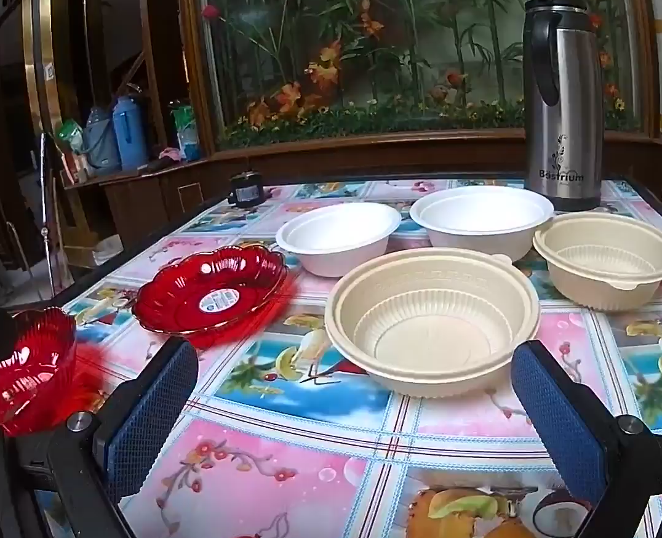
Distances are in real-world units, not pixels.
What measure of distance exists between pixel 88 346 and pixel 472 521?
0.362 metres

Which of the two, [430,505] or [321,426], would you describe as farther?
[321,426]

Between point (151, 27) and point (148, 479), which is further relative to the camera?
point (151, 27)

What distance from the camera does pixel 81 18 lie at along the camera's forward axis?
154.9cm

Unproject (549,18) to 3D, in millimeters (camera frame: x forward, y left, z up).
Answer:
(330, -265, 303)

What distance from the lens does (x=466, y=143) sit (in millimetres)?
1177

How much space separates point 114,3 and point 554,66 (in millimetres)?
4508

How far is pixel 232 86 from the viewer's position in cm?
142.8

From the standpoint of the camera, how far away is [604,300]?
0.790 ft

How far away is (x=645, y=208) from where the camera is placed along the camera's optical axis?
0.409m

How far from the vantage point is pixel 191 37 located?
50.68 inches

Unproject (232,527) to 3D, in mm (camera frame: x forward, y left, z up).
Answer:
(159, 53, -135)

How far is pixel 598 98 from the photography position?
0.376 metres

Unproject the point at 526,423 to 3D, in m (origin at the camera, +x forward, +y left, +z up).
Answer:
(0.189, -0.113, -0.094)

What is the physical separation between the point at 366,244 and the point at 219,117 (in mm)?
1404

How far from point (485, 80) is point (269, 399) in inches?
51.16

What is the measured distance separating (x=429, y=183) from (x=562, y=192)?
236 millimetres

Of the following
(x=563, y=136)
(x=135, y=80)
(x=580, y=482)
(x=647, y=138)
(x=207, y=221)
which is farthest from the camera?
(x=135, y=80)

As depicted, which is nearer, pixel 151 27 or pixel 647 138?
pixel 647 138

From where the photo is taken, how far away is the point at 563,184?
438mm

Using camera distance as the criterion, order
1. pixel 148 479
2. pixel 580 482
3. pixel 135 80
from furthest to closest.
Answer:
pixel 135 80 → pixel 148 479 → pixel 580 482

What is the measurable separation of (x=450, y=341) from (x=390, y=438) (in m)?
0.096

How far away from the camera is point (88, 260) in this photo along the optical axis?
1968 millimetres
